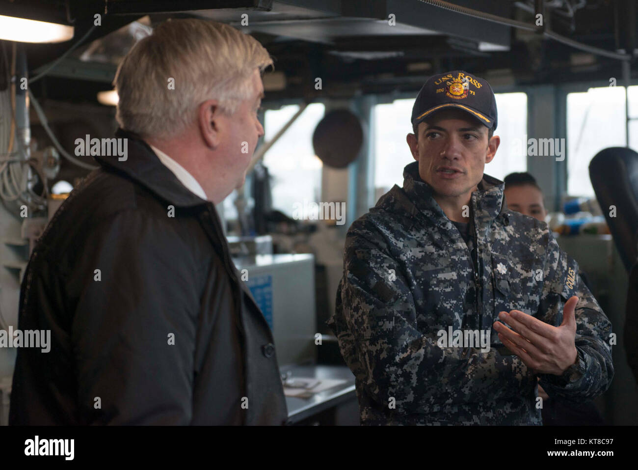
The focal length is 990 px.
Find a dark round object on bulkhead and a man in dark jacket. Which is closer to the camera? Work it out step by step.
Dark round object on bulkhead: at (338, 138), depth ≈ 414.5 cm
Man in dark jacket: at (156, 255), depth ≈ 149.8 cm
Depths: 149.8 < 414.5
Answer: man in dark jacket
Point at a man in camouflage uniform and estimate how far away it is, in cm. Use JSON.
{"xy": [463, 285], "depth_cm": 198.0}
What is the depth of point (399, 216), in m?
2.03
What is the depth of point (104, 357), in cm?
146.9
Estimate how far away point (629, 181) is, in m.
2.93
